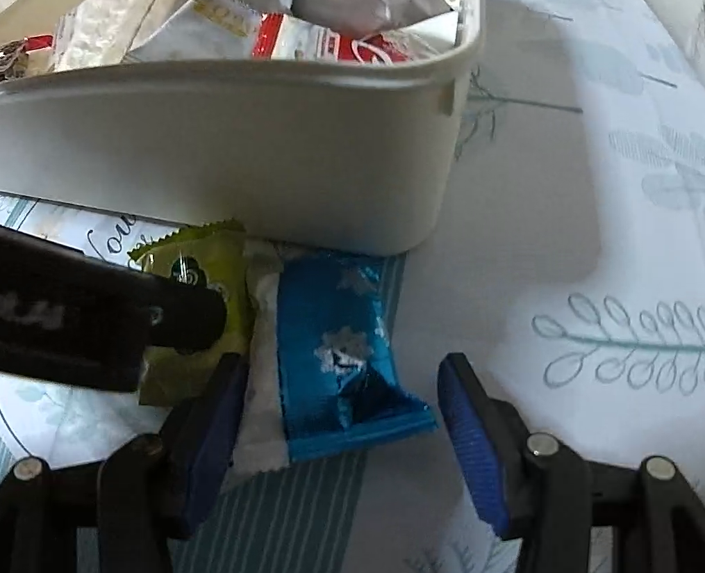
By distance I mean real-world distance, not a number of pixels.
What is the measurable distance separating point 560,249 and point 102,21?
0.750 feet

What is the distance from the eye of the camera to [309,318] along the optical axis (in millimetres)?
130

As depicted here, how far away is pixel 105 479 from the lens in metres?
0.065

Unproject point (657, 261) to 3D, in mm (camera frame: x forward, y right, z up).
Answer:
(149, 131, 8)

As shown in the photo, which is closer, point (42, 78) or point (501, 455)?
point (501, 455)

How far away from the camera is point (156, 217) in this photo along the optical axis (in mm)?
172

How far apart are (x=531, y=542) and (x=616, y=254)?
136 millimetres

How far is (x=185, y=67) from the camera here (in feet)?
0.289

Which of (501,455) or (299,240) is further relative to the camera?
(299,240)

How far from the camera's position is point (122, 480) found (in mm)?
66

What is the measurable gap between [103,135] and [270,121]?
0.069 m

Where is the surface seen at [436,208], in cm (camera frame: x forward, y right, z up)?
(14.3, 2.9, 2.7)

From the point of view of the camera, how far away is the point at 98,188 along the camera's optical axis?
15.9 cm

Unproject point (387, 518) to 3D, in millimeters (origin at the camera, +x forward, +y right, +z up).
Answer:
(118, 11, -72)

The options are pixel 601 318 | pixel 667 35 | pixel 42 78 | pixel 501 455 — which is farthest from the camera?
pixel 667 35

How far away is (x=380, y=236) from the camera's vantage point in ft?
0.471

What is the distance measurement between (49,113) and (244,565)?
0.167m

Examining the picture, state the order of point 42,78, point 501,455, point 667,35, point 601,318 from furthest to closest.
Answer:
point 667,35, point 601,318, point 42,78, point 501,455

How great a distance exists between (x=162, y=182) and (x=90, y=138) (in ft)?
0.107

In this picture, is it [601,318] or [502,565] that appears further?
[601,318]

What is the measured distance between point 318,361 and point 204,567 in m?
0.082

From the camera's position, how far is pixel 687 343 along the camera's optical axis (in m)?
0.132

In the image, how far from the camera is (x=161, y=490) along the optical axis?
6.9cm
